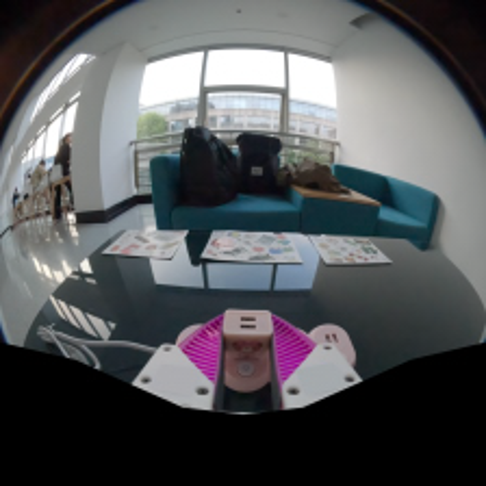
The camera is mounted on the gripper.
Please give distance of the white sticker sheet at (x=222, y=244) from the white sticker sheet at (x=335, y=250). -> 27.9 cm
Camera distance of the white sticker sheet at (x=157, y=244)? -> 44.0 cm
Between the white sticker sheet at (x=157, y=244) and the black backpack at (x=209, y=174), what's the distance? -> 48.7 cm
